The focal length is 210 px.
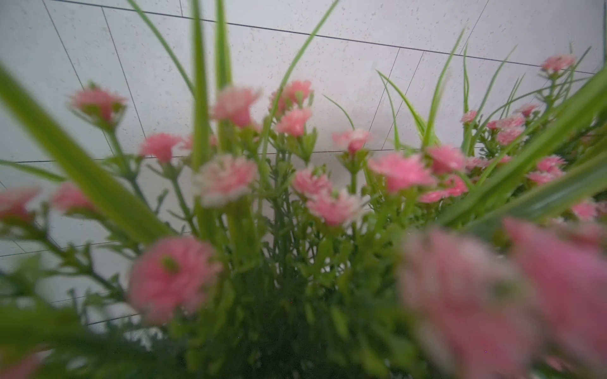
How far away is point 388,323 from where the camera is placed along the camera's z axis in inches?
2.40

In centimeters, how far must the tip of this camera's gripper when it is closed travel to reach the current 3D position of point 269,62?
24.1

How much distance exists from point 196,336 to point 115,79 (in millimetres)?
267

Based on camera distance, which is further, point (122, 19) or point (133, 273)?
point (122, 19)

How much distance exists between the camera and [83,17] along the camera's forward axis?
0.612 ft

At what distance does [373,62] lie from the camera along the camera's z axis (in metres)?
0.265

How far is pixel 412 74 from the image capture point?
0.286m

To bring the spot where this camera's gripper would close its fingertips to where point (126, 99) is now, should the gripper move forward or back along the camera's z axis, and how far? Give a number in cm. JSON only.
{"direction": "forward", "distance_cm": 13.5}

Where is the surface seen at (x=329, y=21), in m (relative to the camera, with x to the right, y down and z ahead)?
(0.034, -0.172, 0.226)

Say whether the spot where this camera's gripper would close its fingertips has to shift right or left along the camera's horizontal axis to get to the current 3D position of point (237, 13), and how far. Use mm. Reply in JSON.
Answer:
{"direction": "left", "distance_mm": 59}

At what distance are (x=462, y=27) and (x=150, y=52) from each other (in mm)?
354

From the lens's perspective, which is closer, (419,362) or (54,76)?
(419,362)

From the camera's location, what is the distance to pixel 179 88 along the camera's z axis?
0.780 ft

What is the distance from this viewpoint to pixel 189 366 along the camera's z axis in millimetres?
62

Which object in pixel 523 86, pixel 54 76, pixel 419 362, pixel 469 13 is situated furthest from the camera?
pixel 523 86

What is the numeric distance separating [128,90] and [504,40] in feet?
1.517

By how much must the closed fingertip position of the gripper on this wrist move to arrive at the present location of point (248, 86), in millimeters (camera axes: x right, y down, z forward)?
(-58, -170, 154)

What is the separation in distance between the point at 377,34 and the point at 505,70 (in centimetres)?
21.9

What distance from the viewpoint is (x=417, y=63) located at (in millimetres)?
277

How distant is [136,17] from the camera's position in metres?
0.194

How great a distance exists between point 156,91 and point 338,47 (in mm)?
210

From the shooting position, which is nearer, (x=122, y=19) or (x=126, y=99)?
(x=122, y=19)

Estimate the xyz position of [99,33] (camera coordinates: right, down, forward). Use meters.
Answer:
(-0.182, -0.139, 0.195)

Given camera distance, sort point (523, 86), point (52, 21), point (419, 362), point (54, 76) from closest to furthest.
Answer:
point (419, 362) < point (52, 21) < point (54, 76) < point (523, 86)

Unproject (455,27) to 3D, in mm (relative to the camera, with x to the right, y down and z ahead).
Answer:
(190, -189, 255)

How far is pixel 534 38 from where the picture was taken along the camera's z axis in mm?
286

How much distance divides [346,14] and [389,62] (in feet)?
0.264
